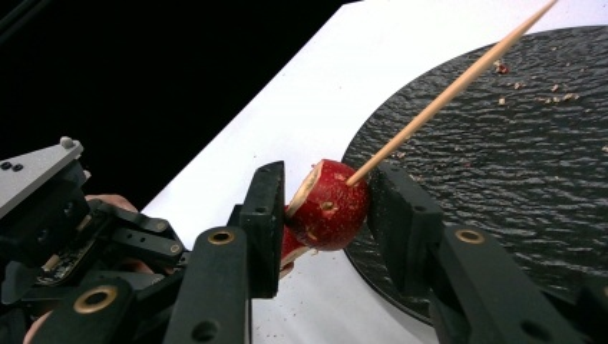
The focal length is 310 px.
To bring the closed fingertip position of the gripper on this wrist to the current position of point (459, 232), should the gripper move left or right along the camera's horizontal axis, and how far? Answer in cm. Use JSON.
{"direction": "right", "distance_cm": 2.7}

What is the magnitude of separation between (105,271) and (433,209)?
180 millimetres

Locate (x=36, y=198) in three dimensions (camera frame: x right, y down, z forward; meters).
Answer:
(-0.139, 0.014, 0.161)

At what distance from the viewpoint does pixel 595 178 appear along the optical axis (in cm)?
14.9

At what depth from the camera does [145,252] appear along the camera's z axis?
0.187m

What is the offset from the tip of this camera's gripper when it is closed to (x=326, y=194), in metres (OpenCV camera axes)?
(-0.002, 0.000, -0.017)

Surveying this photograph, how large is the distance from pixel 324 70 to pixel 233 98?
0.673m

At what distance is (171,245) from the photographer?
18.5 centimetres

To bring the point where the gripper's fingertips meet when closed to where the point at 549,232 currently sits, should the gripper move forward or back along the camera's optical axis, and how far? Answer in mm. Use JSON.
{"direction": "forward", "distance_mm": 34}

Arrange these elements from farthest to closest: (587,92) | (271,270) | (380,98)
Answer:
(380,98)
(587,92)
(271,270)

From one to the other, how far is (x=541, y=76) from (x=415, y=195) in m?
0.185

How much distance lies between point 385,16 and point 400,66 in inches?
5.72

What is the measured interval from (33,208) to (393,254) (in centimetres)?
17.8

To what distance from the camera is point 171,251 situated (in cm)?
18.2

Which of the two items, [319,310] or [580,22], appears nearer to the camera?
[319,310]

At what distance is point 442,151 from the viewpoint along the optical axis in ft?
0.703

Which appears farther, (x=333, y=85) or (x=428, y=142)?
(x=333, y=85)

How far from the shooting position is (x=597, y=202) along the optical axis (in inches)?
5.61

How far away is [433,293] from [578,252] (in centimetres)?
10.7

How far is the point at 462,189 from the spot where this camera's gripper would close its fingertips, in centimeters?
11.6

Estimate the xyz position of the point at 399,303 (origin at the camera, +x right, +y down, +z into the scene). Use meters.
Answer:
(0.048, 0.065, 0.154)

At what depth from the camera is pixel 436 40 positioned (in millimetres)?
320

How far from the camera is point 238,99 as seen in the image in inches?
41.46

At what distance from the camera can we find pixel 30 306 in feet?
0.554

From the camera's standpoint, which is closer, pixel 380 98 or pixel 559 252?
pixel 559 252

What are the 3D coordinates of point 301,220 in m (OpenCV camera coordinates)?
(0.000, 0.015, 0.097)

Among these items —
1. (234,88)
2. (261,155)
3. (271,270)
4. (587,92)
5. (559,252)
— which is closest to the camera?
(271,270)
